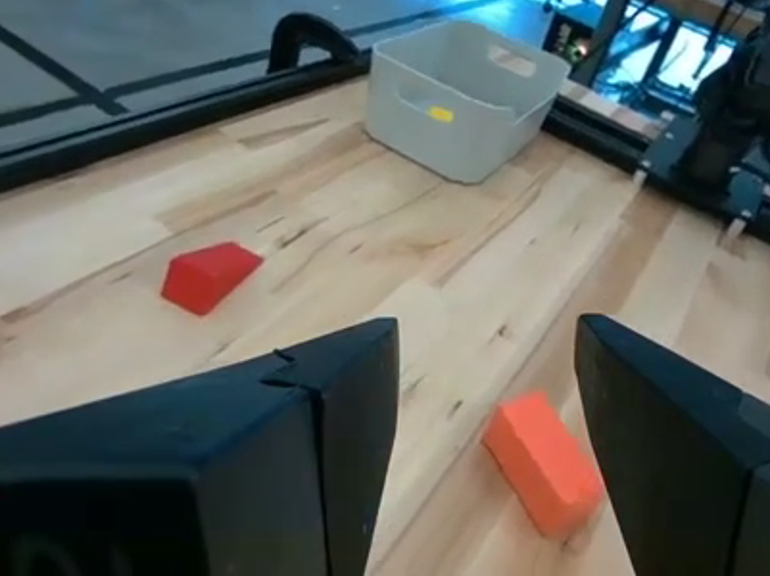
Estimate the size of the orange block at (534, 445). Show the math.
Physical span ≈ 6.6 cm
Edge pixels: (508, 404), (582, 523)
Span in the image = sqrt((582 - 508)^2 + (523 - 404)^2) = 140 px
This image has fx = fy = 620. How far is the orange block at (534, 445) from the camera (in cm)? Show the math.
Distance = focal length * physical span / span in the image = 620 * 6.6 / 140 = 29.2 cm
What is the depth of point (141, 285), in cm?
36.4
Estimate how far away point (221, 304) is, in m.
0.368
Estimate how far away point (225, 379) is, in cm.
6.8
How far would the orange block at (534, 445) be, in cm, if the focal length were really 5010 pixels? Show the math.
Distance = focal length * physical span / span in the image = 5010 * 6.6 / 140 = 236.2 cm
